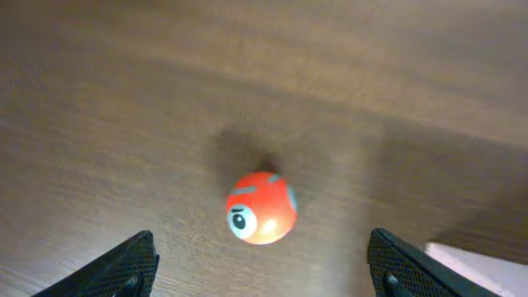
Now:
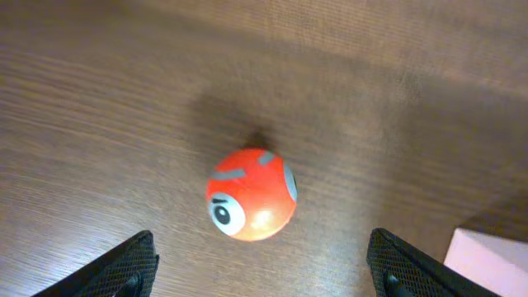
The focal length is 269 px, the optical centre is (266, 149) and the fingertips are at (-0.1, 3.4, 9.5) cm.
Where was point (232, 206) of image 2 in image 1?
[247, 214]
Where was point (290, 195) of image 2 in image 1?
[292, 209]
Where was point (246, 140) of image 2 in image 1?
[255, 166]
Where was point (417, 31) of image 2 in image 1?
[388, 86]
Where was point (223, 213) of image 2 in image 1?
[239, 219]
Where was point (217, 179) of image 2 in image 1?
[235, 193]
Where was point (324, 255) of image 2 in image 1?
[319, 264]
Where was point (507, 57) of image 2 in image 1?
[459, 107]
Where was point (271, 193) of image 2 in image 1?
[277, 206]
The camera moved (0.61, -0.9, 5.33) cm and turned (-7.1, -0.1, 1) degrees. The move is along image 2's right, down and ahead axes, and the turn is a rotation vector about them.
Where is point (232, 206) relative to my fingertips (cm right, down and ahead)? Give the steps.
In image 1: (247, 214)
Lens distortion: small
Corrected for the turn = (247, 214) rotated by (7.1, 0.1, -1) degrees = (249, 180)
Shift in y = 180 − 206 = -26 px
Pixels from centre = 180 − 149 = 31 px
Depth = (focal length × move down − pixels from centre × move ahead) ÷ shift = (269 × (-0.9) − 31 × 5.33) ÷ (-26) = (-242.1 − 165.23) ÷ (-26) = -407.33 ÷ (-26) = 15.7 cm
Right of the camera = (x − centre x) × depth ÷ focal length = (232 − 266) × 15.7 ÷ 269 = -2.0 cm
Down from the camera = (y − centre y) × depth ÷ focal length = (206 − 149) × 15.7 ÷ 269 = 3.3 cm
From the fingertips = (right, down, depth) − fingertips = (-2.0, 3.3, 15.7) − (-0.1, 3.4, 9.5) = (-1.9, -0.1, 6.2) cm
Is that point where the fingertips would close? no
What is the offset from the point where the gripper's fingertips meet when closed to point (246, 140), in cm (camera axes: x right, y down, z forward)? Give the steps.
In image 1: (255, 166)
Lens distortion: small
Corrected for the turn = (255, 166) rotated by (7.1, 0.1, -1) degrees = (255, 133)
Shift in x = 255 − 246 = 9 px, too small to triangulate
Depth ≈ 20.8 cm
Right of the camera = (x − centre x) × depth ÷ focal length = (246 − 266) × 20.8 ÷ 269 = -1.5 cm
Down from the camera = (y − centre y) × depth ÷ focal length = (140 − 149) × 20.8 ÷ 269 = -0.7 cm
From the fingertips = (right, down, depth) − fingertips = (-1.5, -0.7, 20.8) − (-0.1, 3.4, 9.5) = (-1.4, -4.1, 11.3) cm
Is that point where the fingertips would close? no
